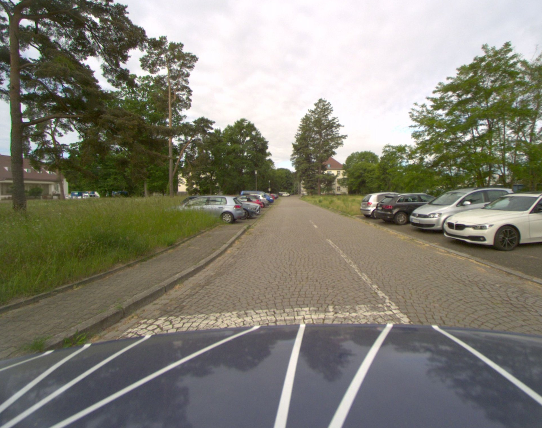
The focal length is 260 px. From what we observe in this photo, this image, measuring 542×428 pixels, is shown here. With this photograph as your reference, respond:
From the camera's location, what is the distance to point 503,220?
231 inches

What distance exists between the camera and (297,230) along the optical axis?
11356 millimetres

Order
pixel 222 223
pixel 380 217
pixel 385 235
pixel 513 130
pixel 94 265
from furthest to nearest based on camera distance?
1. pixel 513 130
2. pixel 222 223
3. pixel 380 217
4. pixel 385 235
5. pixel 94 265

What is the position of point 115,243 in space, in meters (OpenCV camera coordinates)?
(-3.33, 0.61, 6.17)

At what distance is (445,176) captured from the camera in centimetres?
1591

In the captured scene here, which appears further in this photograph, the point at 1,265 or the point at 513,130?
the point at 513,130

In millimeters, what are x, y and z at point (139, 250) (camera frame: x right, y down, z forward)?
(-2824, 774, 6138)

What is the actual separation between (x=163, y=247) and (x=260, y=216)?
1203 centimetres

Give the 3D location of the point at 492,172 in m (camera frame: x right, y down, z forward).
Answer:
(14.49, -2.67, 14.92)

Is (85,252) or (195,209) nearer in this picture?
(85,252)

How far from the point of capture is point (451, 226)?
685 centimetres

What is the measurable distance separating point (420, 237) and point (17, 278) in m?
10.5

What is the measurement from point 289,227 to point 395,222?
16.1 feet

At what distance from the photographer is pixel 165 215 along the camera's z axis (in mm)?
8925

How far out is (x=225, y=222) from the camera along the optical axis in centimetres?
1337

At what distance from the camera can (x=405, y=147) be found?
15.9 m

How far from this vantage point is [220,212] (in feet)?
44.3

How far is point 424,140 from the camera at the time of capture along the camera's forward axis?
1560 centimetres

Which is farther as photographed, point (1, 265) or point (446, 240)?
point (446, 240)

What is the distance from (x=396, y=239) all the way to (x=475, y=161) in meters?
8.78

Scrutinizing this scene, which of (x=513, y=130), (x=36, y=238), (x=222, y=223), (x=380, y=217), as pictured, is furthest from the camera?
(x=513, y=130)

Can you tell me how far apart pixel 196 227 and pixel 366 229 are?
724 centimetres

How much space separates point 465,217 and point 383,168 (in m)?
61.1
